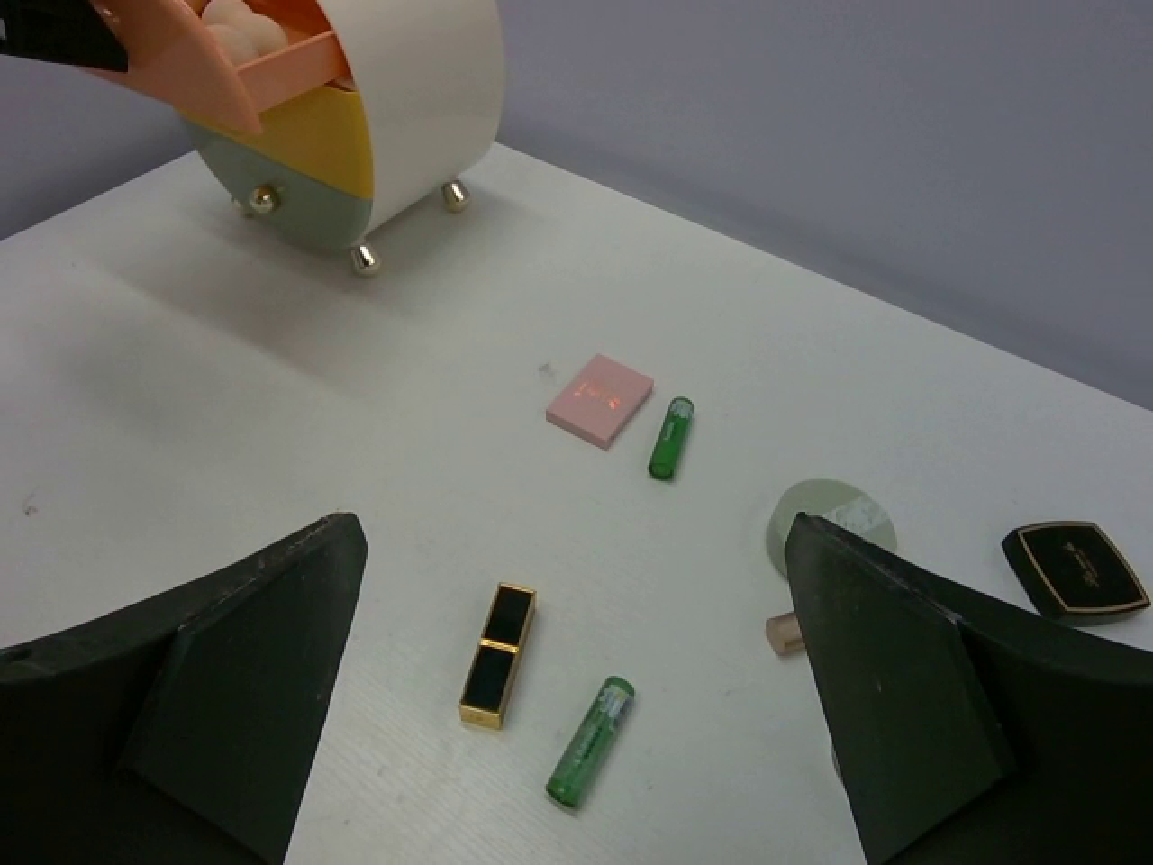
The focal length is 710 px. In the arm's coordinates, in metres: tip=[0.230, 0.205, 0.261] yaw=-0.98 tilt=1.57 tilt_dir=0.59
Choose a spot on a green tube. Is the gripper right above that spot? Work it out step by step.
Green tube: pixel (579, 766)
Going straight down, the gripper lands at: (543, 822)
Offset right in the picture: about 0.018 m
Offset up in the picture: about 0.023 m
Picture right, in the arm's axes = (cos(yaw), sin(yaw)) = (cos(-0.98), sin(-0.98)) = (0.557, -0.830)
Picture up, in the arm's axes = (-sin(yaw), cos(yaw)) = (0.830, 0.557)
Move = offset right * picture right + offset up * picture up = 0.018 * (0.557, -0.830) + 0.023 * (0.830, 0.557) = (0.029, -0.002) m
Goal = tip + move = (0.230, 0.205) + (0.029, -0.002) = (0.259, 0.203) m
Distance to move = sqrt(0.029^2 + (-0.002)^2) = 0.029 m
Lined up (within 0.02 m)? 0.029 >= 0.02, so no
